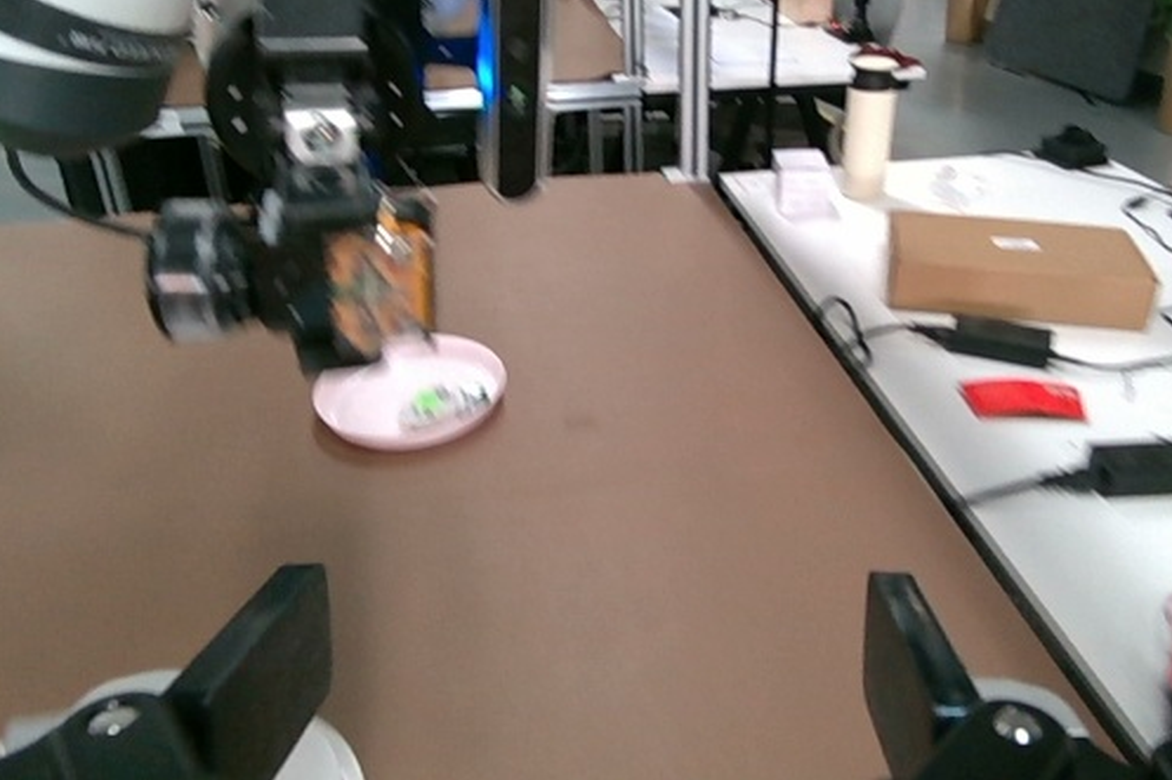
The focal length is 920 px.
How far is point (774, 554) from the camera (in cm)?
72.2
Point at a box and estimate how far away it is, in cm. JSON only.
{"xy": [953, 265], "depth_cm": 106.4}
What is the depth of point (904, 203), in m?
1.406
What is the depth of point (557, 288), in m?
1.144
